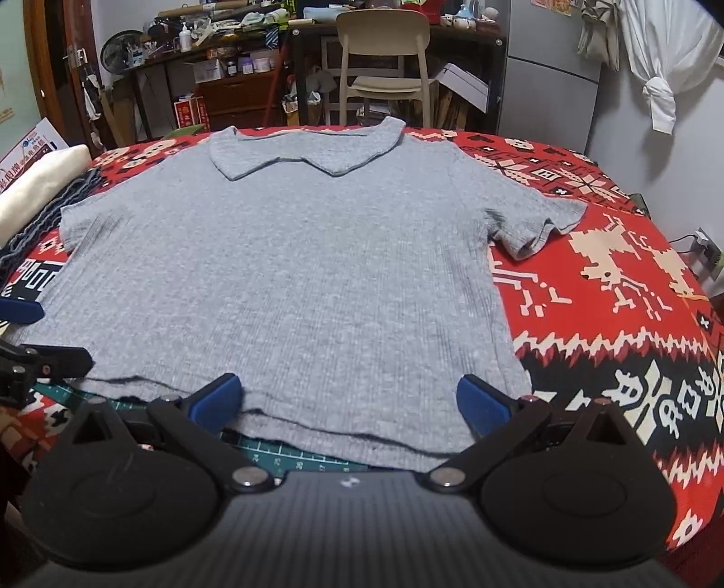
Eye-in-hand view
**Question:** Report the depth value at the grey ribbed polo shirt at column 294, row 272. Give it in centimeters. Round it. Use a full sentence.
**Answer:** In this image, the depth of the grey ribbed polo shirt at column 294, row 272 is roughly 22 cm.

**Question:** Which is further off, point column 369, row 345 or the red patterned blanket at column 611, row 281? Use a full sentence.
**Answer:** Seen from the camera, of point column 369, row 345 and the red patterned blanket at column 611, row 281 the further one is the red patterned blanket at column 611, row 281.

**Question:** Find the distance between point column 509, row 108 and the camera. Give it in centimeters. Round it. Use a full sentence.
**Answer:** From the lens, point column 509, row 108 is about 123 cm away.

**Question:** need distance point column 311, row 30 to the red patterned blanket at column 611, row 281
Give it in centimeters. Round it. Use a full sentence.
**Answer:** distance from point column 311, row 30 to the red patterned blanket at column 611, row 281 is roughly 156 cm

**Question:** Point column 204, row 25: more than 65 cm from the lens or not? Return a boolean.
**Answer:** true

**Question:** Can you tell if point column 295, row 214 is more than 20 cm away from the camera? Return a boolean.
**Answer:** true

